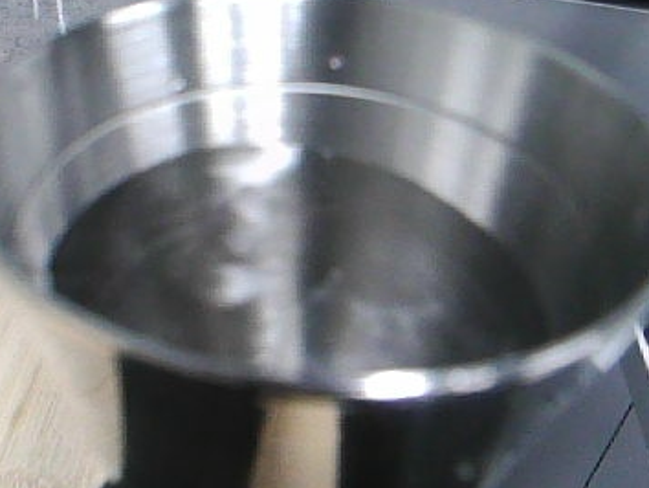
Could you work out the distance between the surface at x=329, y=35 and the surface at x=171, y=466, in mm? A rough figure will do. Number only.
Answer:
67
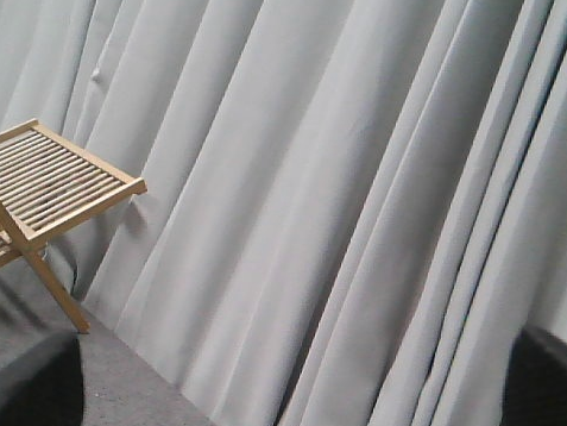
Could you work out the distance between the surface at x=243, y=151 and the surface at x=2, y=69, in mm? A rough figure will do. Number only.
Answer:
886
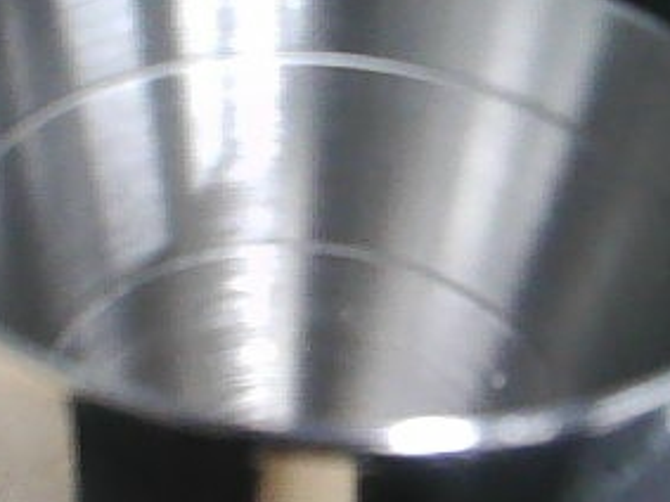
Could you work out the distance between the surface at x=256, y=121 and the surface at x=514, y=266, in mm? A rough figure will do. Number only.
Answer:
28
